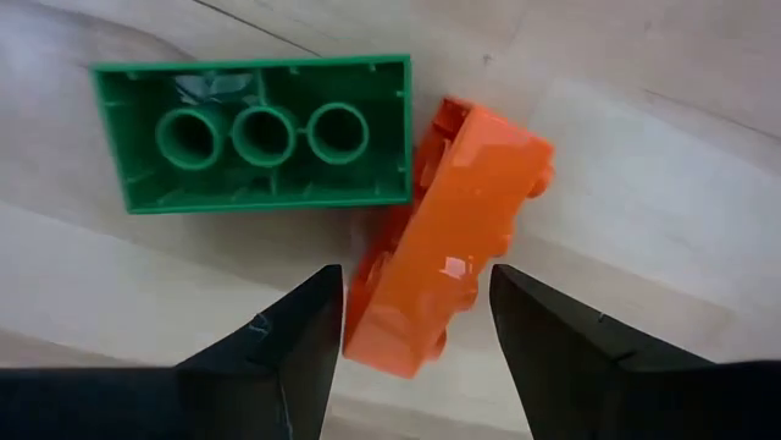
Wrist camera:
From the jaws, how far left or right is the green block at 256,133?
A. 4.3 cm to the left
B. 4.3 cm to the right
A. 4.3 cm to the left

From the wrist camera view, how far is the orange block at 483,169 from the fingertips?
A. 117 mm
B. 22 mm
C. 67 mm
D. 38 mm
D. 38 mm

